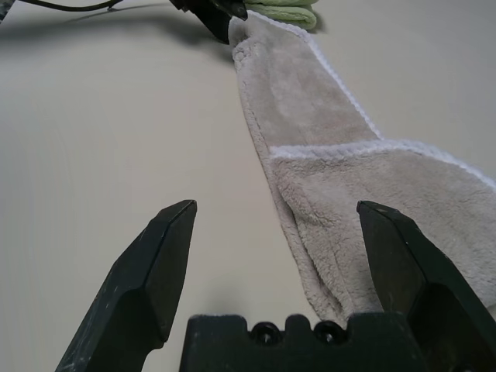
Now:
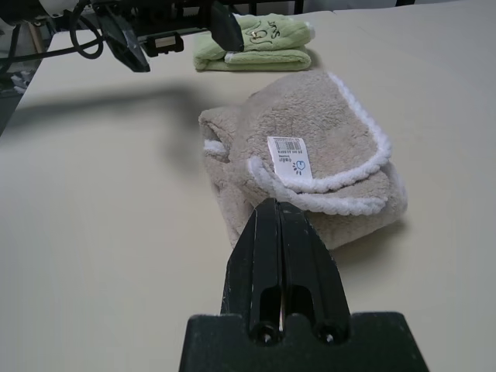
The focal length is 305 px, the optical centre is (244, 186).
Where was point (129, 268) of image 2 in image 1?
[118, 207]
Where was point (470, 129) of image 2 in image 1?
[464, 110]
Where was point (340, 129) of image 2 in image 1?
moved
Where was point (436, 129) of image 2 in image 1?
[432, 106]
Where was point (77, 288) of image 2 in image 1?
[64, 221]
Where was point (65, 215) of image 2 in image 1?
[51, 149]
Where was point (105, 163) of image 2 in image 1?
[95, 100]
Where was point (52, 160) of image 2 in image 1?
[37, 90]
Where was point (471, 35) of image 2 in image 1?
[476, 19]
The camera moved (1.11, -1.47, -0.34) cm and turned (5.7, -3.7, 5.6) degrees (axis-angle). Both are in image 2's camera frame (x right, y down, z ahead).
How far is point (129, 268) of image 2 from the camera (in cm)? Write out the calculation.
Same point in image 1: (118, 207)
Lens distortion: small
With the camera's turn undone = (118, 207) rotated by (-5.7, 3.7, -5.6) degrees = (143, 248)
Shift in y = 248 - 268 = -20 px
Pixels from centre = 248 - 186 = 62 px
Depth = (focal length · move down - pixels from centre · move ahead) / shift = (305 · (-1.47) - 62 · (-0.34)) / (-20) = (-448.35 - (-21.08)) / (-20) = -427.27 / (-20) = 21.4 cm
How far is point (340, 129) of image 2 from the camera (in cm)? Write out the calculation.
Same point in image 1: it moved, so can't triangulate
Depth by eye ≈ 22.0 cm
